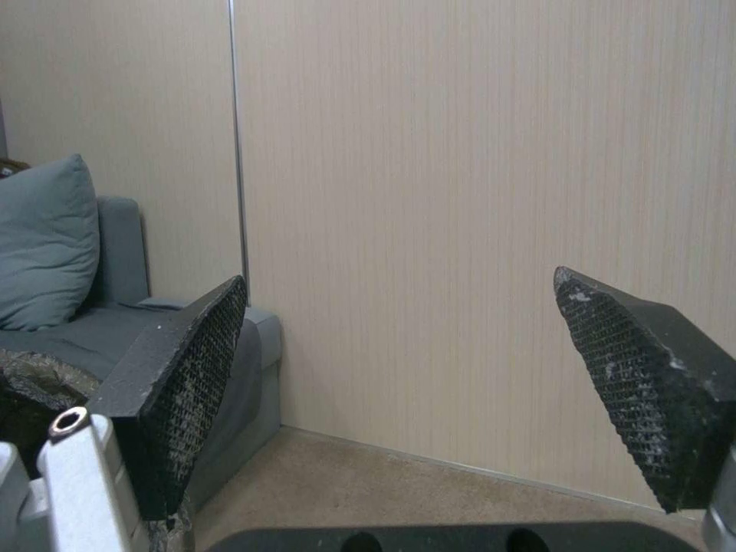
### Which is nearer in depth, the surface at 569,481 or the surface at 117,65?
surface at 569,481

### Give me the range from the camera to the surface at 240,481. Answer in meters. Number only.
0.867

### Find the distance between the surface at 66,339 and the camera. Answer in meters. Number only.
0.840

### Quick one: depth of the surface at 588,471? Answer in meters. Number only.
0.739

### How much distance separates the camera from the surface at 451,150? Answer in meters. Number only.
0.759

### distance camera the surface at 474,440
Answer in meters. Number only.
0.832

